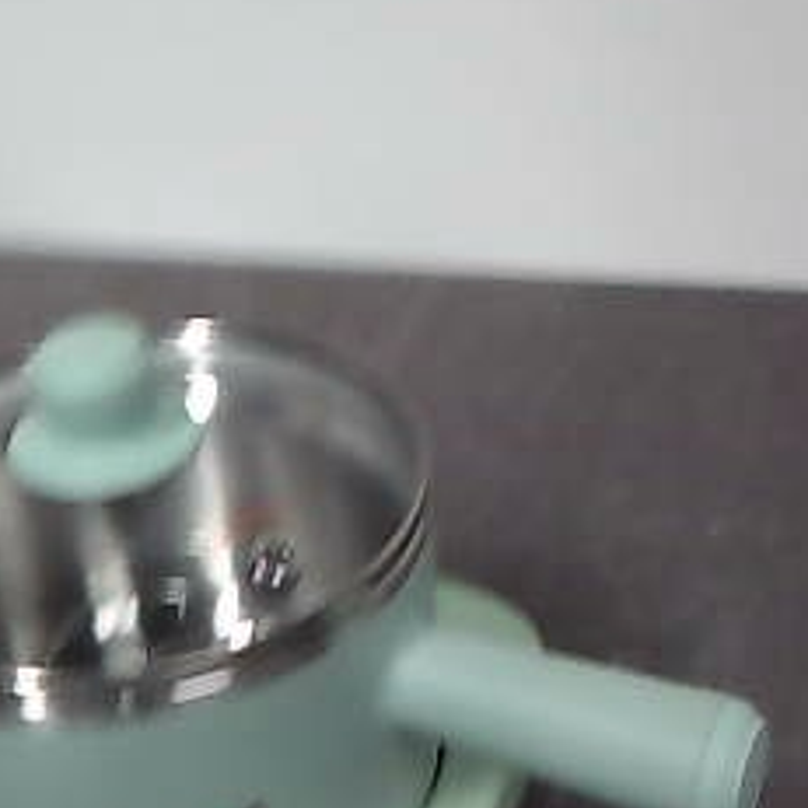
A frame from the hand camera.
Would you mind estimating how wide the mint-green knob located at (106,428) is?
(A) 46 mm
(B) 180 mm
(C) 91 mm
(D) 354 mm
(A) 46 mm
